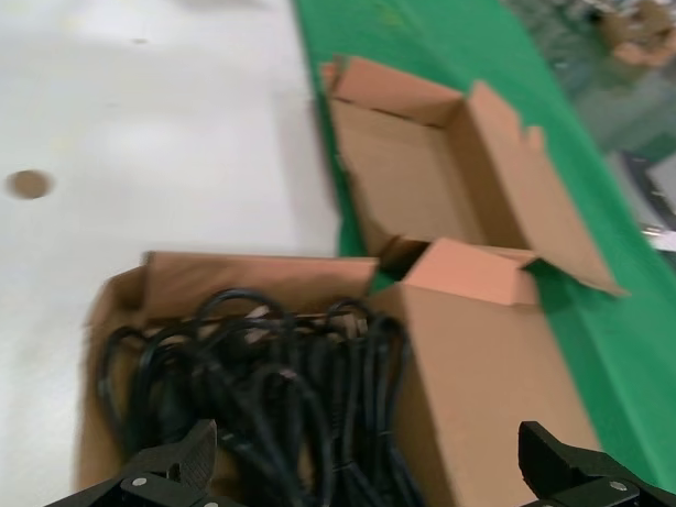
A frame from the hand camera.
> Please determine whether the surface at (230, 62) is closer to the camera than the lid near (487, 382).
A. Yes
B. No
B.
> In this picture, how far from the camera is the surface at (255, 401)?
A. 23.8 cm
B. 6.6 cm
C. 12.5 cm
A.
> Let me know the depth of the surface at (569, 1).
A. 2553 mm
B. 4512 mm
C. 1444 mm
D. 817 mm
B.
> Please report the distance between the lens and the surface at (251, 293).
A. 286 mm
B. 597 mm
A.
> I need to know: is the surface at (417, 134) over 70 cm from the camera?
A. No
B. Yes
A.
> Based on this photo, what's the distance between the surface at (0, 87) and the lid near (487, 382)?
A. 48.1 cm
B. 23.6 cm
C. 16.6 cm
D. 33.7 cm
A.
